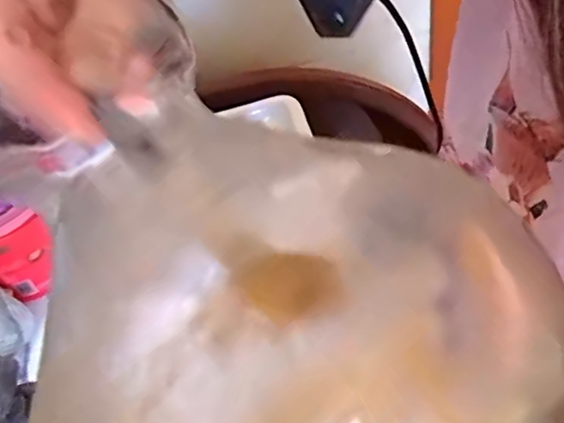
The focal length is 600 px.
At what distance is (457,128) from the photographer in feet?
1.001

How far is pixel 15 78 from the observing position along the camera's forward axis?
149 mm

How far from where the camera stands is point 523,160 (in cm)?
24.5

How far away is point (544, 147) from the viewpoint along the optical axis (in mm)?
230

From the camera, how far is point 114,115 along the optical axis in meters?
0.153

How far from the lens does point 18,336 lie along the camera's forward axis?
62.5cm
